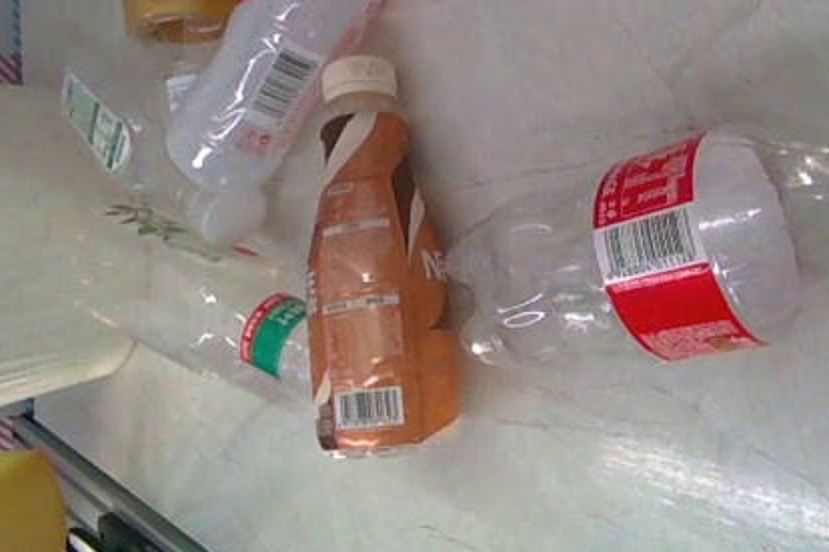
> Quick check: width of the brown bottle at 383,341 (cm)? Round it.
5 centimeters
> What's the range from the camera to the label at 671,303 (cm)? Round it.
20 centimeters
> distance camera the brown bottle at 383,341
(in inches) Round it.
12 inches
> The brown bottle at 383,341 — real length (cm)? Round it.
16 centimeters
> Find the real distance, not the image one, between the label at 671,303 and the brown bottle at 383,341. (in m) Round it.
0.13 meters
